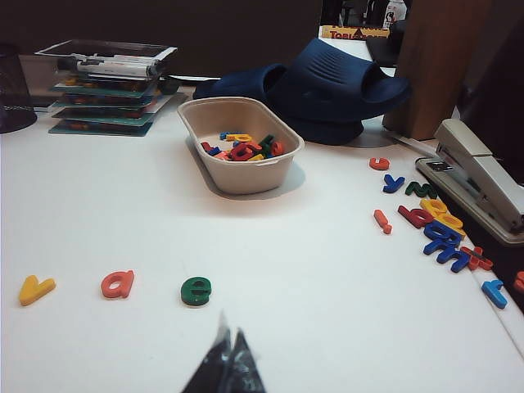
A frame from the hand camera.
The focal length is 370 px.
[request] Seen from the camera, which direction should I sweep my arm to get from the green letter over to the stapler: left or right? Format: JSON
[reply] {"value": "right"}
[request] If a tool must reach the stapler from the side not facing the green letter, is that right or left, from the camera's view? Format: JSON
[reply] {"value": "right"}
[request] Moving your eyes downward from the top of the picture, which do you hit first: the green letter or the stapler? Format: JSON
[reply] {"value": "the stapler"}
